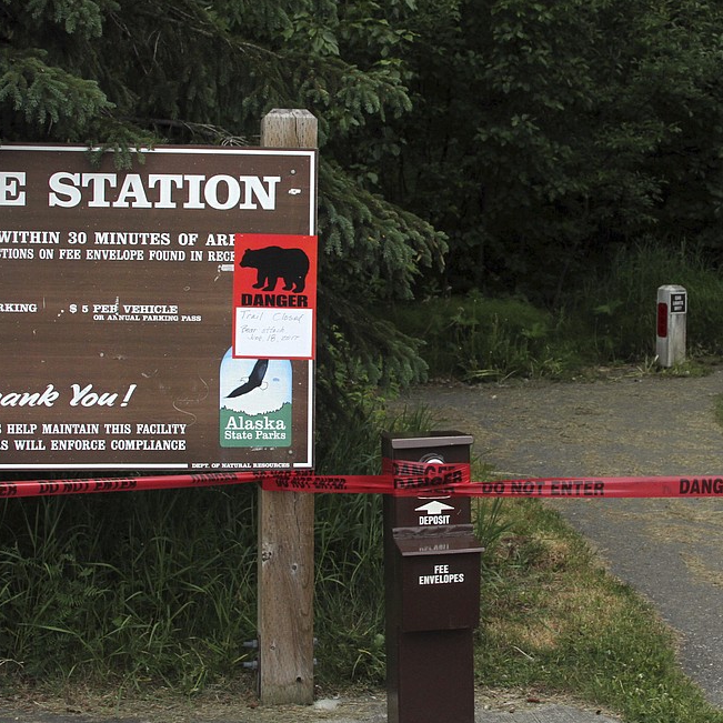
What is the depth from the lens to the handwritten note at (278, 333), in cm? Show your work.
Opposite edges: (233, 332), (314, 335)
Actual size across the line of sight ≈ 29.3 cm
Size in pixels = √((314 − 233)² + (335 − 332)²) = 81 px
Focal length ≈ 1440 px
Depth = focal length × actual size / size in pixels = 1440 × 29.3 / 81 = 520.9 cm
